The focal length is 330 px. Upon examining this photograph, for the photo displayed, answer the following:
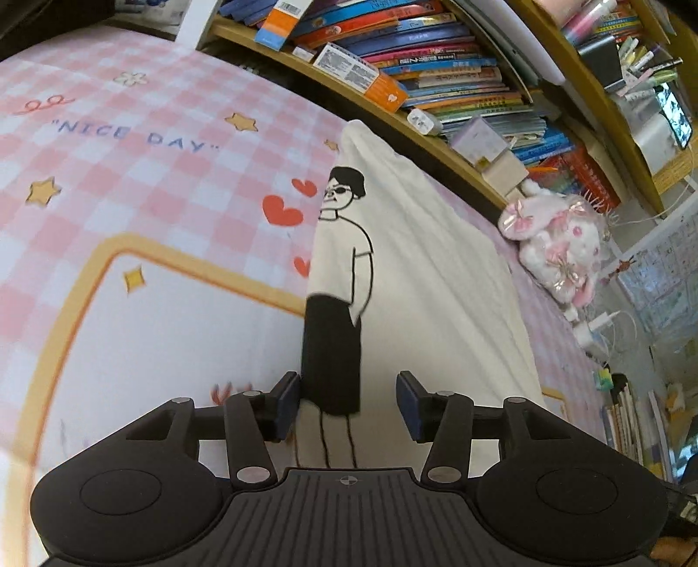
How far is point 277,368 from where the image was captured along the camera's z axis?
6.32 inches

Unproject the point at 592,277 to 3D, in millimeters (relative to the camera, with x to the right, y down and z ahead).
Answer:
(450, -46, 484)

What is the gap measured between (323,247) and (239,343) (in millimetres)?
85

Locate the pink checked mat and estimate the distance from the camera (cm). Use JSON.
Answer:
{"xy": [130, 183], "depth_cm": 16.4}

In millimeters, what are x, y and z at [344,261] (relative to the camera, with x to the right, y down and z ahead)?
(-4, -25, 205)

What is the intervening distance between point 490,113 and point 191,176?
0.487 m

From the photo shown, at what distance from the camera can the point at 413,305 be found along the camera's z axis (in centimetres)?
19.9

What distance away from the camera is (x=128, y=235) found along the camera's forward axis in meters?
0.147

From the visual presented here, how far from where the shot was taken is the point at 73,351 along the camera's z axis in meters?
0.103

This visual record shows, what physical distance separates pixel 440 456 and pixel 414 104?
526 millimetres

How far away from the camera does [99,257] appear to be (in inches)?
5.14

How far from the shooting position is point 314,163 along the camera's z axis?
0.962 ft

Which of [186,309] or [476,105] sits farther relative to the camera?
[476,105]

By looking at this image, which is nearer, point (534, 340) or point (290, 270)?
point (290, 270)

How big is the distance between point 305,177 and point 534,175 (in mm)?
457

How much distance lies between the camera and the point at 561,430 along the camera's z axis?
2.72 inches

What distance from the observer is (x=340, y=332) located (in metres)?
0.170

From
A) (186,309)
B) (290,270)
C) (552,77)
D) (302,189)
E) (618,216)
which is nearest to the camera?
(186,309)
